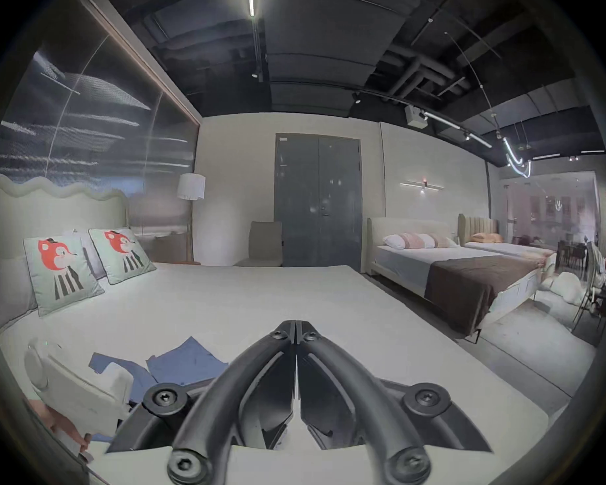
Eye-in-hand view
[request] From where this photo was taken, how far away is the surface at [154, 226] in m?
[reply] 1.8 m
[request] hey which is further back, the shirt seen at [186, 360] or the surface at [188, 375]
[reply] the shirt seen at [186, 360]
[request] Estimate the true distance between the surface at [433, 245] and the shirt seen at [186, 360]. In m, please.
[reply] 3.2 m
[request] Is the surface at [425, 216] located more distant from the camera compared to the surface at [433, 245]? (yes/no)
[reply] yes
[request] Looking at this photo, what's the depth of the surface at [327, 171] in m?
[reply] 2.9 m
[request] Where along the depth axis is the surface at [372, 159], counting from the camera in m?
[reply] 2.9 m
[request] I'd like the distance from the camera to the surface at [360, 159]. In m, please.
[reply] 2.9 m
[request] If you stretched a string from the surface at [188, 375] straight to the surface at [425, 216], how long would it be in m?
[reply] 3.9 m
